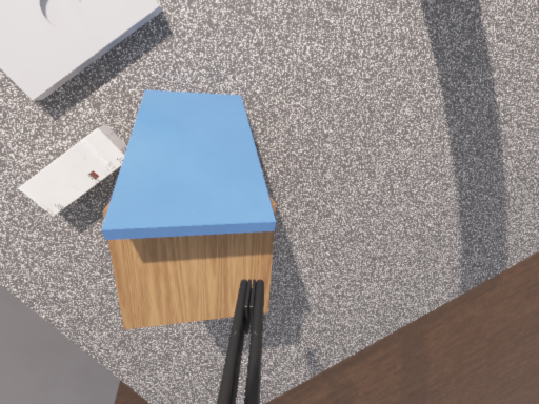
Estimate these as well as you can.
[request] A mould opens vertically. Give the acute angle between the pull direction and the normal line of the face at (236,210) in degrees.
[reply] roughly 69 deg
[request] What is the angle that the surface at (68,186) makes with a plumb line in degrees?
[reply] roughly 90 deg
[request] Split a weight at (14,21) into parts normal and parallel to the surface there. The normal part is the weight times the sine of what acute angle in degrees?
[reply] roughly 90 deg
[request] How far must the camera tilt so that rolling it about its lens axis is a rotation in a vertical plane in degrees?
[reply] roughly 64 deg
